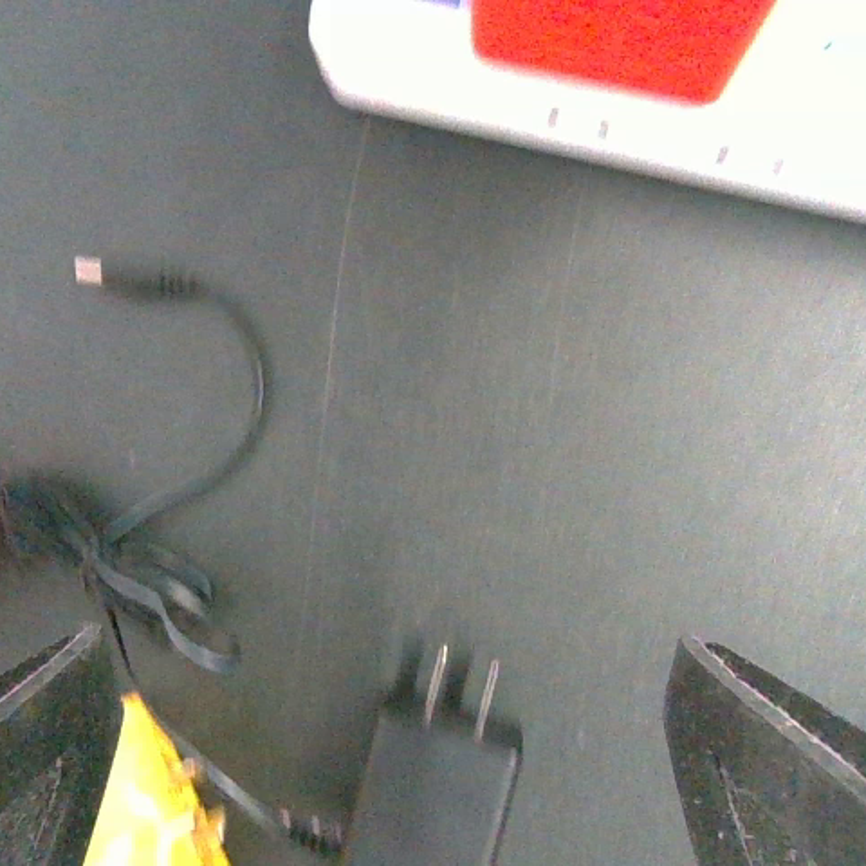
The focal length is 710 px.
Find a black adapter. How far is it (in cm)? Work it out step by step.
Location: (442, 771)
Endpoints: (371, 749), (513, 785)
Size in the image = √((513 - 371)² + (785 - 749)²) = 146 px
Real size ≈ 3.2 cm
Distance = focal length · real size / size in the image = 710 · 3.2 / 146 = 15.6 cm
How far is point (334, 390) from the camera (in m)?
0.196
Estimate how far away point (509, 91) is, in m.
0.178
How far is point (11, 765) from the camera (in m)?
0.070
